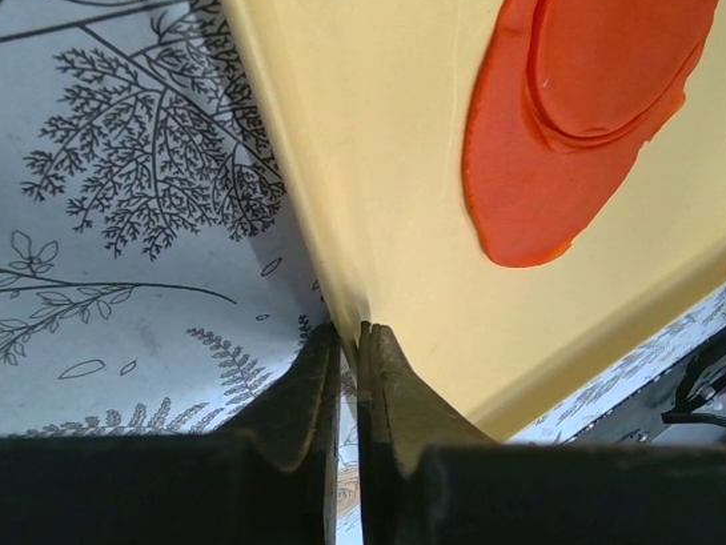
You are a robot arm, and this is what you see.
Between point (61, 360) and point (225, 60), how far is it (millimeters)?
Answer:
roughly 67 mm
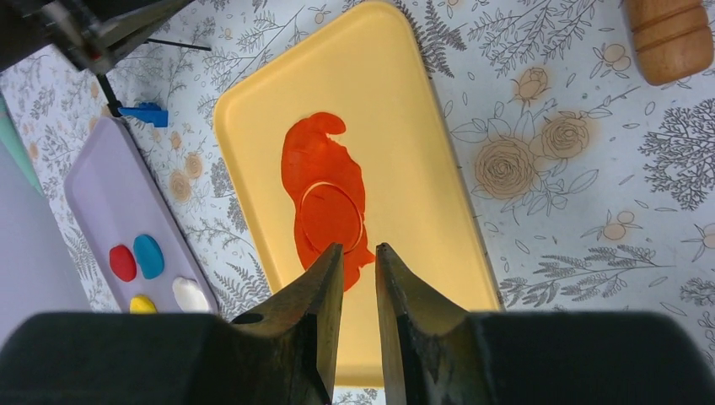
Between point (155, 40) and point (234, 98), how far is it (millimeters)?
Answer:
roughly 110 mm
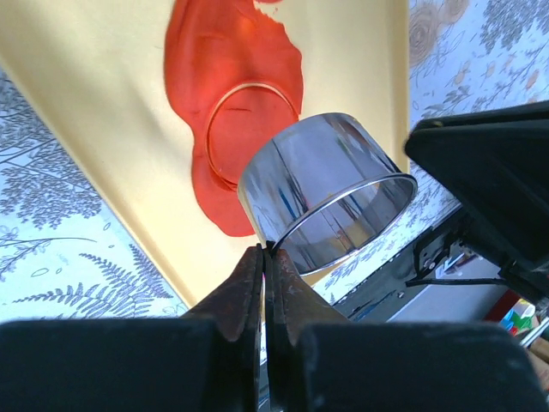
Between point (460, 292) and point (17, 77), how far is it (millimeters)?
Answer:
roughly 638 mm
